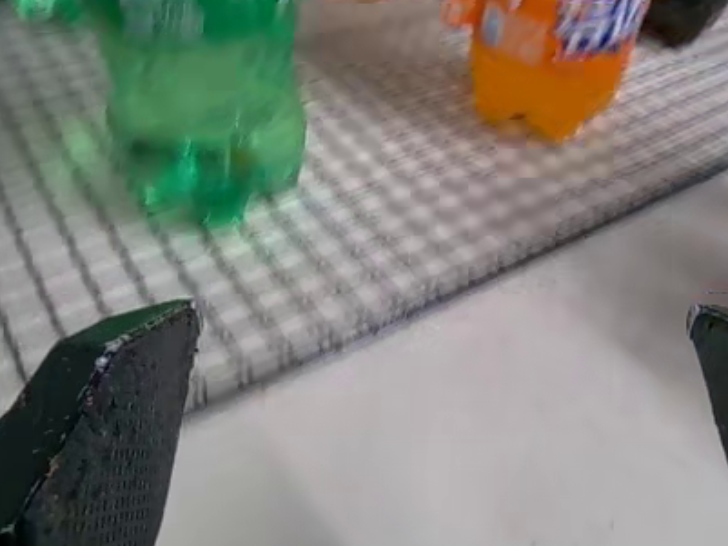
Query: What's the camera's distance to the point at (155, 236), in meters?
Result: 0.234 meters
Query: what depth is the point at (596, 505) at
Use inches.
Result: 6.7 inches
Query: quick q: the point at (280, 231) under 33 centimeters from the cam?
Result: yes
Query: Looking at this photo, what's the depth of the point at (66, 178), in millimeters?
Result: 251 millimeters
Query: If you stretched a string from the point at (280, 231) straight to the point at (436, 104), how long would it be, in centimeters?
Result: 10.1 centimeters
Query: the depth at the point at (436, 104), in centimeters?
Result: 30.0 centimeters
